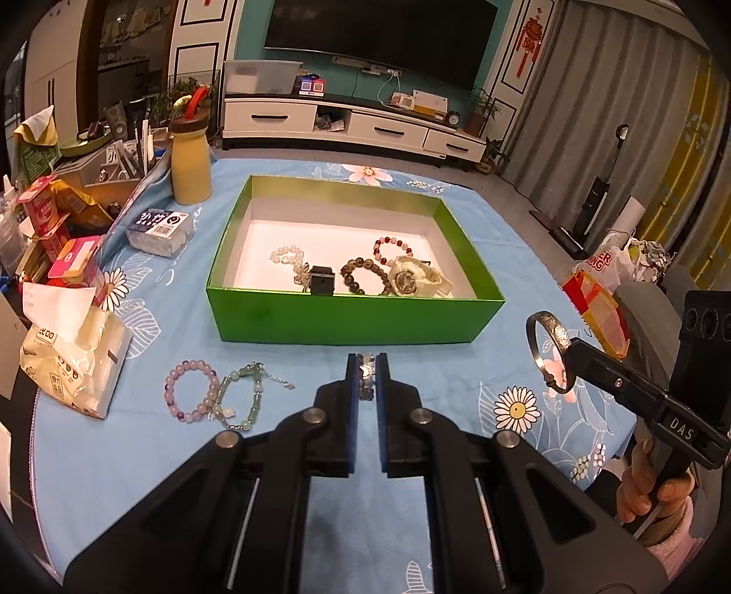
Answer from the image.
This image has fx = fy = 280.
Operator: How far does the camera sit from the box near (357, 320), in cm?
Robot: 24.1 centimeters
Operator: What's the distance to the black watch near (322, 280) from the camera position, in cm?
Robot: 22.3 centimeters
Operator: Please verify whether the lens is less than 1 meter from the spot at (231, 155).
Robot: no
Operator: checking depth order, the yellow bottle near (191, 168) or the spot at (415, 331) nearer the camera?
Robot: the spot at (415, 331)
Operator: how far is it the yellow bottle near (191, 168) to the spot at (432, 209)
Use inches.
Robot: 14.8 inches
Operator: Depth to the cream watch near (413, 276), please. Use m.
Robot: 0.308 meters
